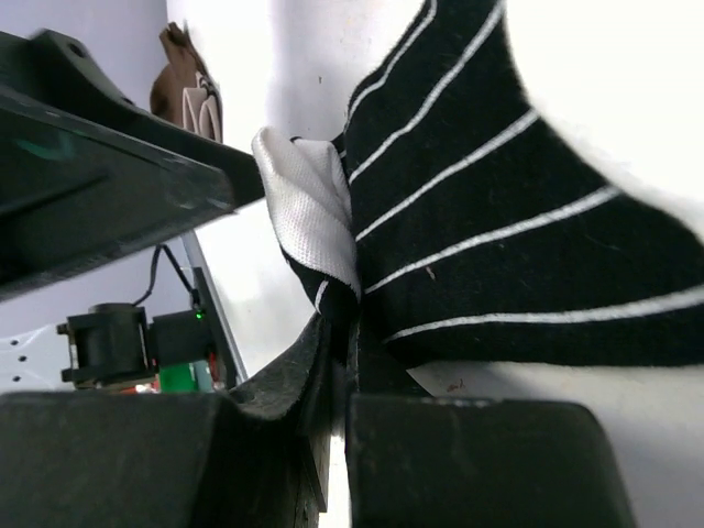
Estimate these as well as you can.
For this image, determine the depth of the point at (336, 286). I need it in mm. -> Around 133 millimeters.
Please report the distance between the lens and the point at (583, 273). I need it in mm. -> Maybe 69 millimeters.
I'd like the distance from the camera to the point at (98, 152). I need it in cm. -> 12.7 centimeters or so.
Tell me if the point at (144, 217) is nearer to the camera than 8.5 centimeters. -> no
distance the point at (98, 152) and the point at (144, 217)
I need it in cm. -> roughly 2.3 centimeters
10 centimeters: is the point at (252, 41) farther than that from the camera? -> yes
